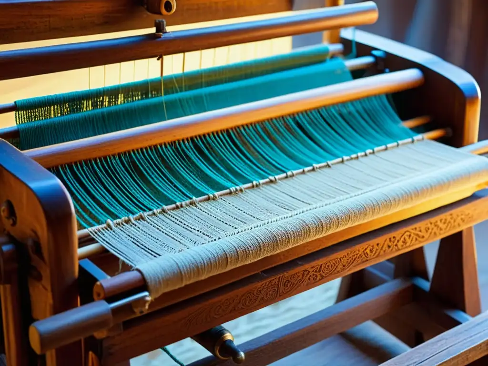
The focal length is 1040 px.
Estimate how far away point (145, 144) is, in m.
1.724
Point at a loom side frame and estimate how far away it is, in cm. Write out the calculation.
Pixel: (436, 84)
Edges: (345, 29), (479, 126)
Size in the image = sqrt((479 - 345)^2 + (126 - 29)^2) = 165 px
Real size: about 32.4 cm
Depth = focal length * real size / size in the image = 1040 * 32.4 / 165 = 204.2 cm
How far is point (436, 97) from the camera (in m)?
2.043
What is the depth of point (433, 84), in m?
2.040
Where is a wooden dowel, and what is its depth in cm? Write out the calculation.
Pixel: (224, 118)
Edges: (34, 159), (423, 77)
Size in the image = sqrt((423 - 34)^2 + (159 - 77)^2) = 398 px
Real size: about 68.8 cm
Depth = focal length * real size / size in the image = 1040 * 68.8 / 398 = 179.8 cm
